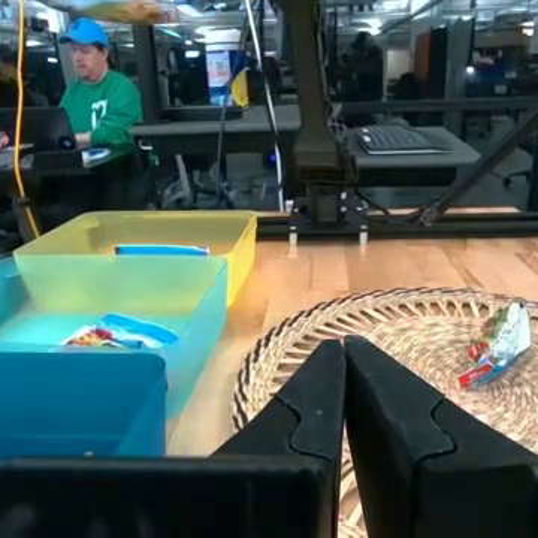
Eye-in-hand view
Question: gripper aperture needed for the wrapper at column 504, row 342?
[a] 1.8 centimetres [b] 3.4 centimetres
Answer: [b] 3.4 centimetres

